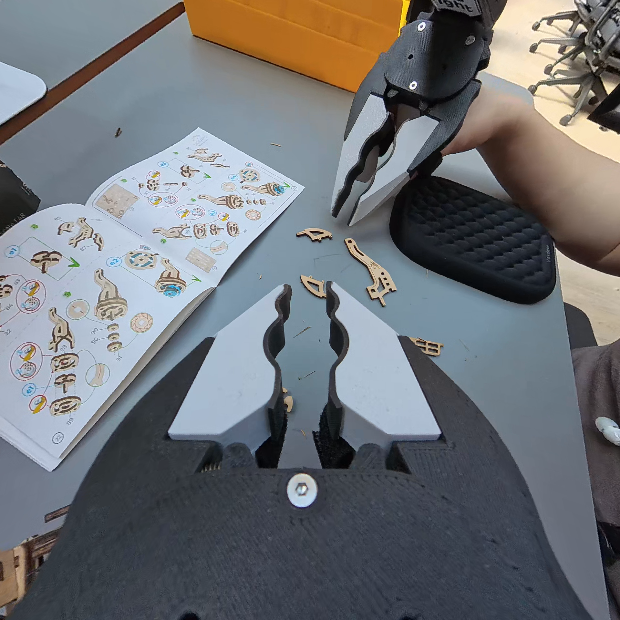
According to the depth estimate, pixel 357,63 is 0.344 m from the camera.
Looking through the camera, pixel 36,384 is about 0.167 m away.
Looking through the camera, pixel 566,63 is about 2.445 m away.
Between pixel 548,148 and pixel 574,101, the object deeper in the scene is pixel 574,101.
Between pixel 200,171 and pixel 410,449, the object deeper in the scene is pixel 200,171.
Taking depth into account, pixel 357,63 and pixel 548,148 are 0.254 m apart.
